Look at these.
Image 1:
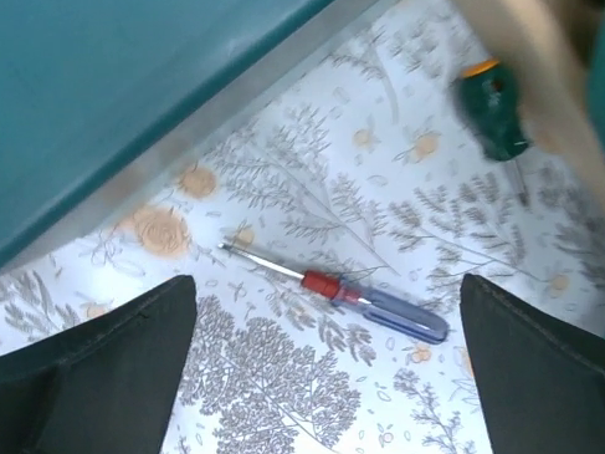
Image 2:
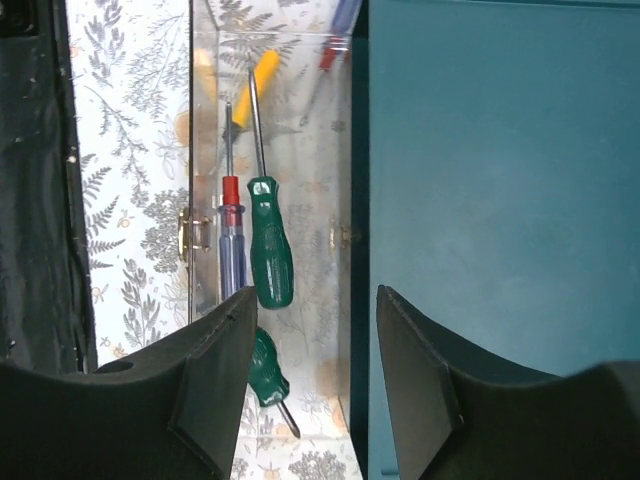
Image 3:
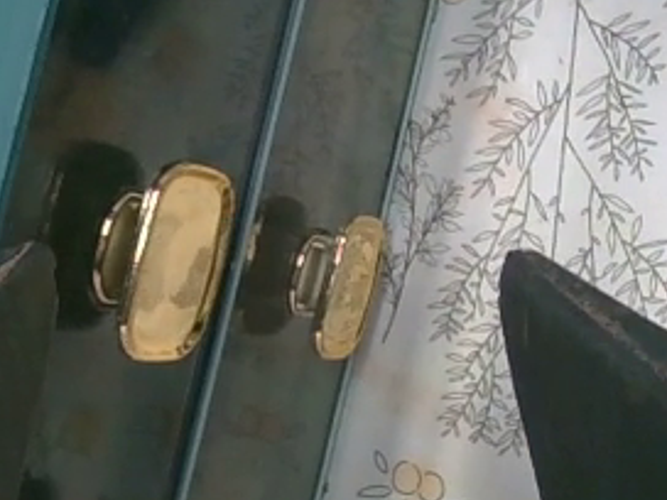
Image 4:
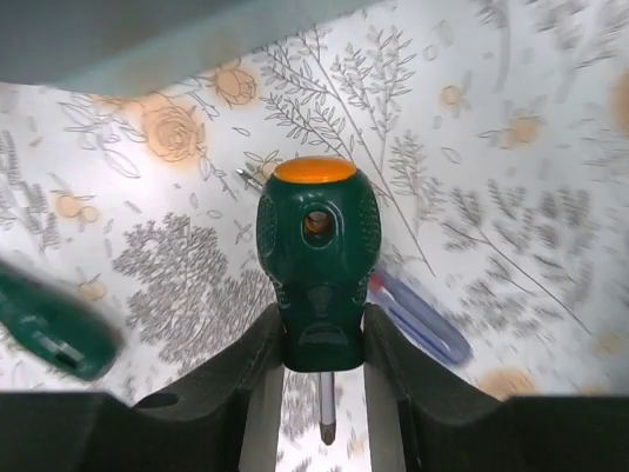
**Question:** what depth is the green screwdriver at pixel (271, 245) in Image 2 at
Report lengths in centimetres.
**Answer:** That's 28.6 centimeters.

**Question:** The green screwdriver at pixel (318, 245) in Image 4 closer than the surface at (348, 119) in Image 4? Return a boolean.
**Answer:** true

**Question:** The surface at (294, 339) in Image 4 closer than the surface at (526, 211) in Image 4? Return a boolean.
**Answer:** true

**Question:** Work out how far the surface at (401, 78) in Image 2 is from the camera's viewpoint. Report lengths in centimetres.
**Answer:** It's about 24.2 centimeters away.

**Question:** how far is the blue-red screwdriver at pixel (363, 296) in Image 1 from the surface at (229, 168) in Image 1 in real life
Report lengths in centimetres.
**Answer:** Straight line: 11.7 centimeters.

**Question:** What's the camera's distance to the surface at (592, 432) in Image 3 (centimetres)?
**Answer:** 11.1 centimeters from the camera.

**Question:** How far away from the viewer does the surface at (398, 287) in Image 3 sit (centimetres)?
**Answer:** About 29.9 centimeters.

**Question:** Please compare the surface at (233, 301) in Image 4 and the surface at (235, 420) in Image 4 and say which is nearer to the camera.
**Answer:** The surface at (235, 420) in Image 4 is closer.

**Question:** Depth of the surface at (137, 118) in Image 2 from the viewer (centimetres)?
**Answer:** Its depth is about 38.4 centimeters.

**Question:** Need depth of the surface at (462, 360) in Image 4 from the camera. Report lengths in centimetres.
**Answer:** 25.7 centimeters, roughly.

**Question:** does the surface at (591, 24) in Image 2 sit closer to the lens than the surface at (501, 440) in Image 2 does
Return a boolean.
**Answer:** false

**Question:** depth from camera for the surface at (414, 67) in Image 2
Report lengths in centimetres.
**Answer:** Roughly 24.3 centimeters from the viewpoint.

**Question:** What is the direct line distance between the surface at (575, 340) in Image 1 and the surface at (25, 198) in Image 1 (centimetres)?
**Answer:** That's roughly 14.7 centimeters.

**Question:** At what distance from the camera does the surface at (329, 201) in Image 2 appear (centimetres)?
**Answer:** I'd estimate 40.0 centimeters.

